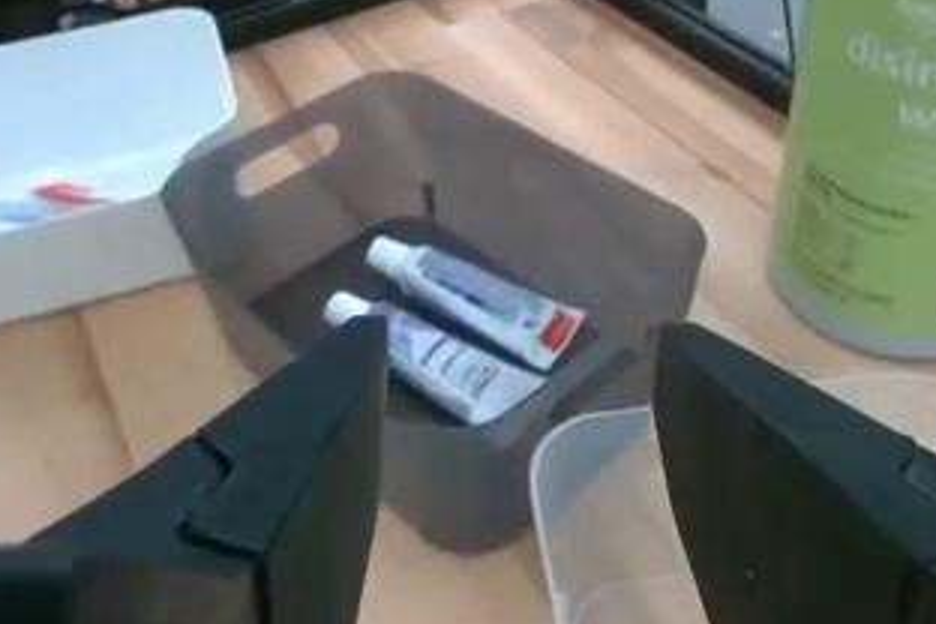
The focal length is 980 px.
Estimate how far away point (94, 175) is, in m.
0.551
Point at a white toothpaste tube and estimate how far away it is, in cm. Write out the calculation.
Pixel: (526, 322)
Edges: (368, 256), (568, 343)
Size in the image = √((568 - 368)² + (343 - 256)²) = 218 px
True size ≈ 10.1 cm
Depth = focal length × true size / size in the image = 980 × 10.1 / 218 = 45.4 cm
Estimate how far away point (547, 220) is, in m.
0.431
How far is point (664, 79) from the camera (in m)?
0.600
